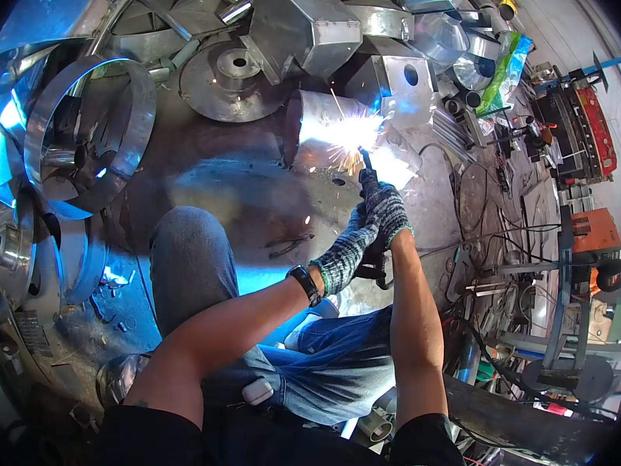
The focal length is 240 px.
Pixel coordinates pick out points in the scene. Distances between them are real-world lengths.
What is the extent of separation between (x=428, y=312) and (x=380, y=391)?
21.6cm

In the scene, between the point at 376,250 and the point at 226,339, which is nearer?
the point at 226,339

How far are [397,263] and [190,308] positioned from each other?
1.126ft

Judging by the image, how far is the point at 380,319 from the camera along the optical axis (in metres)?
0.473

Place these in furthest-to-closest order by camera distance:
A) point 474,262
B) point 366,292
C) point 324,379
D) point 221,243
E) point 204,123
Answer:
point 474,262, point 366,292, point 204,123, point 324,379, point 221,243

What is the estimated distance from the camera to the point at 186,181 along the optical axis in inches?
27.26

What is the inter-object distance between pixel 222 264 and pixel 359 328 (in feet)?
1.128

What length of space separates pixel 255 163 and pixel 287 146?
5.15 inches

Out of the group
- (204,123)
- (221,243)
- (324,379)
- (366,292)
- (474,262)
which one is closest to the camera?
(221,243)

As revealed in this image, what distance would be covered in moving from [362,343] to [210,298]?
324mm

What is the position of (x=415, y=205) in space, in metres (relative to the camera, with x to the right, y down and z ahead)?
(0.494, -0.127, 1.037)

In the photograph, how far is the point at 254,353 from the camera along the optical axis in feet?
1.348

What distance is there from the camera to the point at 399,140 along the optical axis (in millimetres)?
574

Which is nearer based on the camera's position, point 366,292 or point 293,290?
point 293,290

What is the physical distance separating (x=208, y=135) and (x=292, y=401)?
82.1 cm

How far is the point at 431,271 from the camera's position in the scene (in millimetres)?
1066

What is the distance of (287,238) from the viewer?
800 millimetres

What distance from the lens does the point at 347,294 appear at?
0.883 meters

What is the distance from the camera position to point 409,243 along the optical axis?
38.5 centimetres

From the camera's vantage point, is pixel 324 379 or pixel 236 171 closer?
pixel 324 379

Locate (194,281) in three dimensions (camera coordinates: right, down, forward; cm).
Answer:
(-15.7, 6.6, 28.9)

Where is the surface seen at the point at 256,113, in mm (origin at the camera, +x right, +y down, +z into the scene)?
(-195, -431, 772)

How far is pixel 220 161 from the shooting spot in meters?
0.729
